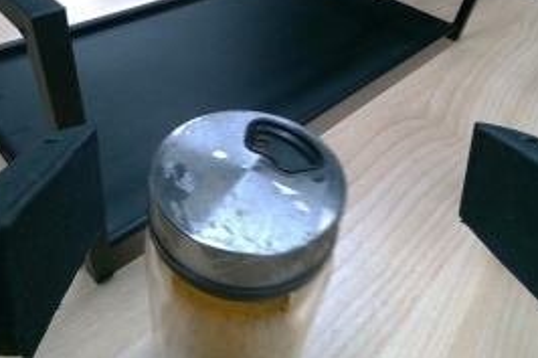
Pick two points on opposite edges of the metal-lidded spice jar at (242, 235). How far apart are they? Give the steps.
Actual size ~ 5.3 cm
Opposite edges: (150, 235), (334, 235)
Apparent size = 334 - 150 = 184 px
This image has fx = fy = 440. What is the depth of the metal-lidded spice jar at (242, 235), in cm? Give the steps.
Distance = focal length * actual size / apparent size = 440 * 5.3 / 184 = 12.7 cm
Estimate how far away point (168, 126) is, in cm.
30.3
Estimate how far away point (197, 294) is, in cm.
12.4
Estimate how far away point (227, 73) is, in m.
0.358
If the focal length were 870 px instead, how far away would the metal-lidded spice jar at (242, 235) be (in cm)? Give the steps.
Distance = focal length * actual size / apparent size = 870 * 5.3 / 184 = 25.1 cm
